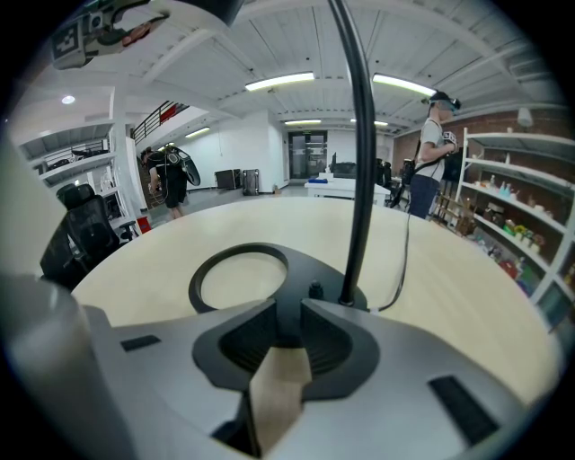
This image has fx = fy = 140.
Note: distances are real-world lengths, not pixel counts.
**Question:** Tell me the distance between the spot at (279, 126) and the spot at (252, 163). Tell me briefly.
**Answer:** 6.0 feet

**Question:** What's the range from the camera to the spot at (279, 126)? Tell me briefly.
**Answer:** 13.7 feet from the camera.

**Question:** Do you think the spot at (264, 132) or the spot at (319, 142) is closer to the camera? Tell me briefly.
**Answer:** Going with the spot at (264, 132).

**Question:** From this vantage point, how far off is the spot at (306, 145)? Tell me briefly.
**Answer:** It's about 15.6 feet away.

**Question:** Report the depth value at the spot at (234, 194). Tell me briefly.
**Answer:** Maybe 13.2 feet.

